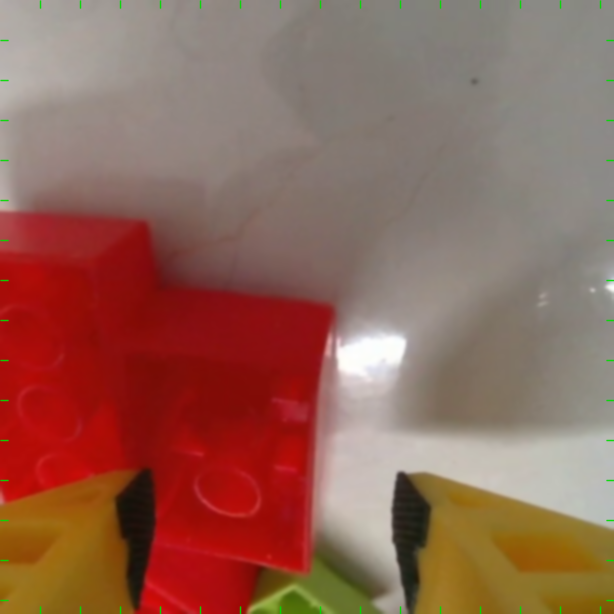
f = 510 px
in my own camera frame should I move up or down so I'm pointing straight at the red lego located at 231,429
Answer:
To aim directly at the red lego located at 231,429, the end effector must shift, in its own camera frame, up.
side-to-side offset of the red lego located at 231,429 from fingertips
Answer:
The left-right offset of the red lego located at 231,429 with respect to the end effector is 0.7 cm left.
